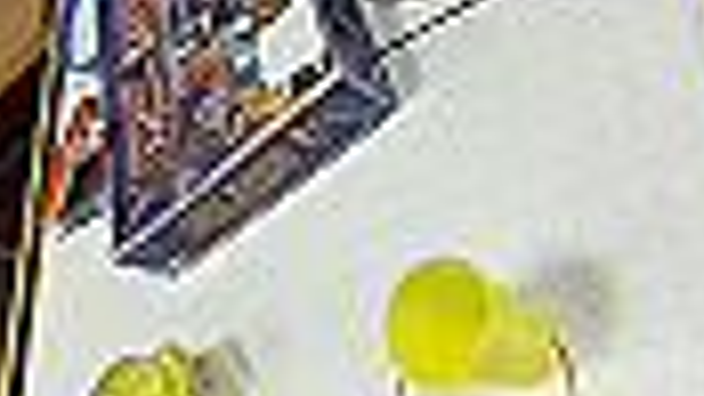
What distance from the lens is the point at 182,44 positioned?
66.1 cm

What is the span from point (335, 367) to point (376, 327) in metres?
0.04

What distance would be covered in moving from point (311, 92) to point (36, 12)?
0.79 metres

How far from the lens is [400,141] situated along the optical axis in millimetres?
531

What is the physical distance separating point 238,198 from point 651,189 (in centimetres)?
31.9

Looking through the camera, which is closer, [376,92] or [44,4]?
[376,92]

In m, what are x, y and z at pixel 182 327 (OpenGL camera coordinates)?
(-0.141, -0.110, -0.635)

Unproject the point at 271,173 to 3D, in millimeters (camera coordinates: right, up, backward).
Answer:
(-60, 18, -568)

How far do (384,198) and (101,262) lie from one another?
0.36m

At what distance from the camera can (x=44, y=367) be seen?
2.539 feet

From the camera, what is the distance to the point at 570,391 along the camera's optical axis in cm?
38.3

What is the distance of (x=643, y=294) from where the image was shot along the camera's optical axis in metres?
0.37

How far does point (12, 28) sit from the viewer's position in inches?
47.30

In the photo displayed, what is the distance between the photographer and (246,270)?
60.2 centimetres

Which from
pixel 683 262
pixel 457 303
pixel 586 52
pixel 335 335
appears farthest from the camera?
pixel 335 335

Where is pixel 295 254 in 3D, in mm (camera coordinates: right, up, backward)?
(-42, -44, -569)

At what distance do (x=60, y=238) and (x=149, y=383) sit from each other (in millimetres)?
315

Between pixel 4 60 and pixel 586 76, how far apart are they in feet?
3.29

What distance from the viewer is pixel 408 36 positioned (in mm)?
564

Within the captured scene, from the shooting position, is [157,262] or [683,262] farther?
[157,262]

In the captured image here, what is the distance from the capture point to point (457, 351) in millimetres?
410

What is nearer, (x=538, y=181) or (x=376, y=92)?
(x=538, y=181)

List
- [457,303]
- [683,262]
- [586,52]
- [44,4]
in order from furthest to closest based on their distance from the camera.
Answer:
[44,4] → [586,52] → [457,303] → [683,262]
